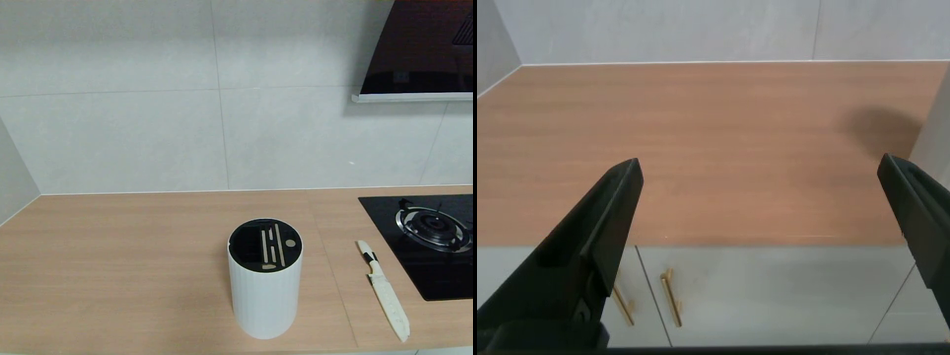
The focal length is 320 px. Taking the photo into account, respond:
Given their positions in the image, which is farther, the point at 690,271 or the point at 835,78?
the point at 835,78

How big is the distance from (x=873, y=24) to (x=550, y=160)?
812 millimetres

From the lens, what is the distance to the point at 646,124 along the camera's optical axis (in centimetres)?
63.6

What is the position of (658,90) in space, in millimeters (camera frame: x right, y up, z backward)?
(-123, 201, -755)

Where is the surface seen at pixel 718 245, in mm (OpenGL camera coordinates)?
(7, -87, -408)

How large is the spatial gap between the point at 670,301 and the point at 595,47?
691mm

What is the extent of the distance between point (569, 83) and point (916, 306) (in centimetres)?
88.8

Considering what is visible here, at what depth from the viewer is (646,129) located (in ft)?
2.044

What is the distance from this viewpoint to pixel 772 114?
64.9 centimetres

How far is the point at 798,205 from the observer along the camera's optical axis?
17.61 inches

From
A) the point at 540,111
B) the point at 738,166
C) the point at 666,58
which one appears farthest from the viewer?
the point at 666,58

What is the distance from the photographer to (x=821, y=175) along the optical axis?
0.495 metres

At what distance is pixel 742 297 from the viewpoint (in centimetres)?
52.5

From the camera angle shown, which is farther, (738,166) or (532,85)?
(532,85)

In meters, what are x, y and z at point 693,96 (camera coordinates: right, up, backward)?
(-0.042, 0.178, -0.723)

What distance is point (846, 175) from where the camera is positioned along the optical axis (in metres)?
0.495

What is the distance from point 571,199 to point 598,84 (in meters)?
0.410

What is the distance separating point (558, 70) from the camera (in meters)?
0.872

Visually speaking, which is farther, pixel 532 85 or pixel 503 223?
pixel 532 85

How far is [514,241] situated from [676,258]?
0.677ft

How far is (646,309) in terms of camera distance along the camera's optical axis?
56.1 cm

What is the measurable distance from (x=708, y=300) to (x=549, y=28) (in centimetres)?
77.4

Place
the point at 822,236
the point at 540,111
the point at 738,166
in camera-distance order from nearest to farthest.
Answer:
the point at 822,236 → the point at 738,166 → the point at 540,111
